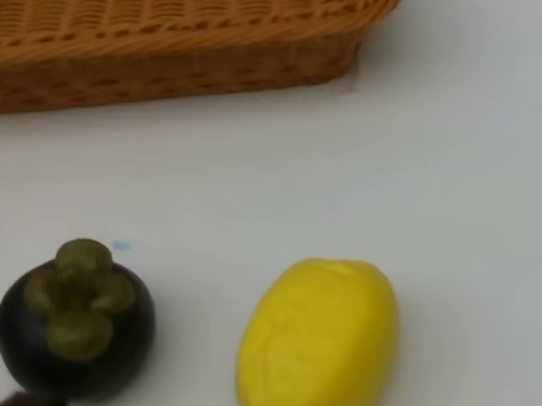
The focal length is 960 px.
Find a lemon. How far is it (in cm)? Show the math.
Pixel: (315, 357)
Edges: (247, 330), (387, 376)
Size in pixels = sqrt((387 - 247)^2 + (376 - 330)^2) = 147 px
Real size ≈ 6.0 cm
Distance from the camera = focal length * real size / size in pixels = 960 * 6.0 / 147 = 39.2 cm
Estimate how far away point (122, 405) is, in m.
0.42
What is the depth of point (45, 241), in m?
0.48
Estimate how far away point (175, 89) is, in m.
0.53
